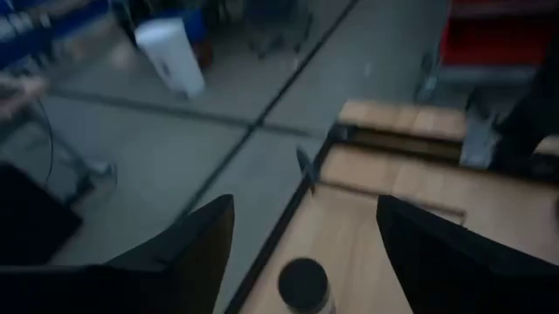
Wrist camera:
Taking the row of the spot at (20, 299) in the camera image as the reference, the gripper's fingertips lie above it.
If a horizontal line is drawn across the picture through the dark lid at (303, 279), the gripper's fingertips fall above it.
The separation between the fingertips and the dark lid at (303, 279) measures 15.9 cm.
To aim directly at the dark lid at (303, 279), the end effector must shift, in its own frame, down.
